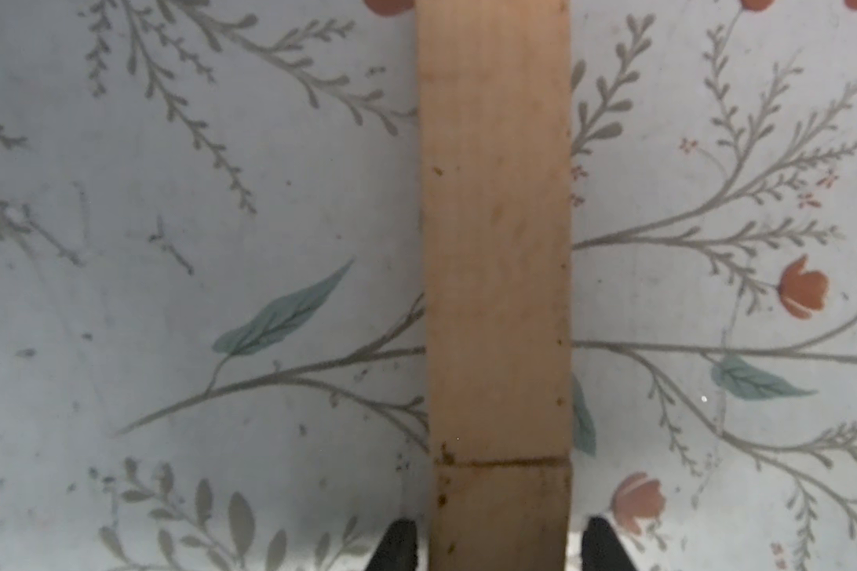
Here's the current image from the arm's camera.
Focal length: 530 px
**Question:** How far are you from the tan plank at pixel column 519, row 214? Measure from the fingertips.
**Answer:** Straight-line range from the fingertips to the tan plank at pixel column 519, row 214: 0.06 m.

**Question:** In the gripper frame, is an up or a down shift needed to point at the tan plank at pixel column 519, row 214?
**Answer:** In gripper coordinates, pointing straight at the tan plank at pixel column 519, row 214 requires the gripper to move up.

